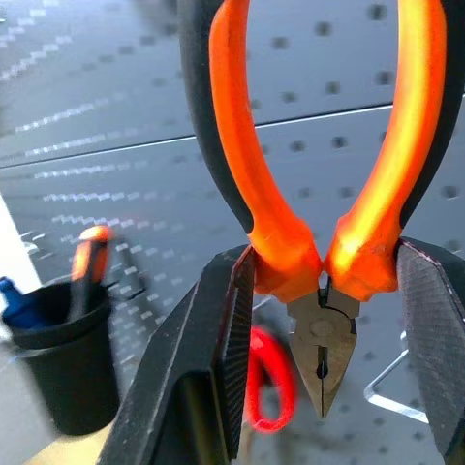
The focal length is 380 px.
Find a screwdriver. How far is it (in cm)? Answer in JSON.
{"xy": [90, 262], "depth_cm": 34.4}
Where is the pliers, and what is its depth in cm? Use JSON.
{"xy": [434, 26], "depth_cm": 6.3}
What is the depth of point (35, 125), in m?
0.413
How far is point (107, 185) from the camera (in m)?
0.358
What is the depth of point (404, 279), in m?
0.091
